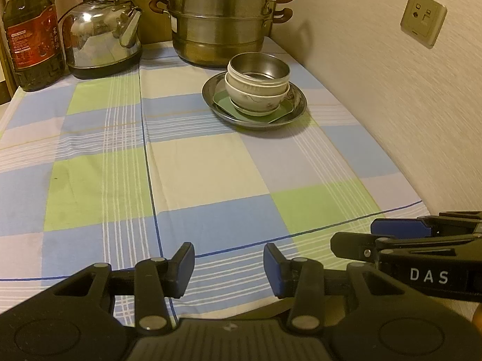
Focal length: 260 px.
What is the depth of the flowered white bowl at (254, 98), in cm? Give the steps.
Physical span: about 9.8 cm
Edge pixels: (228, 93), (281, 100)
Span in pixels = sqrt((281 - 228)^2 + (100 - 93)^2) = 53 px
Distance from the camera = focal length * physical span / span in pixels = 260 * 9.8 / 53 = 48.1 cm
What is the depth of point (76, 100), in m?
0.517
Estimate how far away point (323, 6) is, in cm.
53.8
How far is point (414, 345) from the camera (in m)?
0.042
